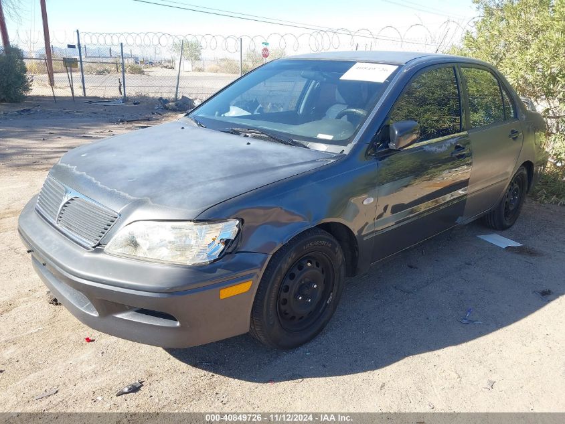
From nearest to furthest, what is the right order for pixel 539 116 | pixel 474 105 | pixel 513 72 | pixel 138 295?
1. pixel 138 295
2. pixel 474 105
3. pixel 539 116
4. pixel 513 72

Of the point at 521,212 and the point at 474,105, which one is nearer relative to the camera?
the point at 474,105

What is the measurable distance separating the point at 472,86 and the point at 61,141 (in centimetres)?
796

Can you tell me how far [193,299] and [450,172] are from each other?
2439 mm

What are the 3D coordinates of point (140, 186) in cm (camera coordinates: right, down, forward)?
(-78, -14, 255)

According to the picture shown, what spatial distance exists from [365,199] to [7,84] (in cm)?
1512

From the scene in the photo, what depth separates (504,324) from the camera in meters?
3.40

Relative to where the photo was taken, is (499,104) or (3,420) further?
(499,104)

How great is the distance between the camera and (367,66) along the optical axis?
362 centimetres

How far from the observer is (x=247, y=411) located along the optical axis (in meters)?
2.45

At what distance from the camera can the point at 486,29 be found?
8.05 meters

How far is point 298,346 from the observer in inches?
116

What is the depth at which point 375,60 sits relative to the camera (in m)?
3.70

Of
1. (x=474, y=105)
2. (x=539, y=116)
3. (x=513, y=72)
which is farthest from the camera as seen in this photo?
(x=513, y=72)

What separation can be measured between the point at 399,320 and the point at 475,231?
2.34 meters

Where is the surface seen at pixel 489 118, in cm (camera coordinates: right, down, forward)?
(197, -89, 440)

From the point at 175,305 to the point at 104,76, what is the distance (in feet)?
104

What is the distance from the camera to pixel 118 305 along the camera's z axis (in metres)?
2.38

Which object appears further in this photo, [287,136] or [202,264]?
[287,136]

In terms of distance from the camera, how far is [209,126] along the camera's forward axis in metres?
3.67

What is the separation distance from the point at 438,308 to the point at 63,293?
263 centimetres

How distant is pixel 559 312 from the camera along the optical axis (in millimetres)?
3611

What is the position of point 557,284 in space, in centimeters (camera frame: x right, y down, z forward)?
(242, 64, 407)
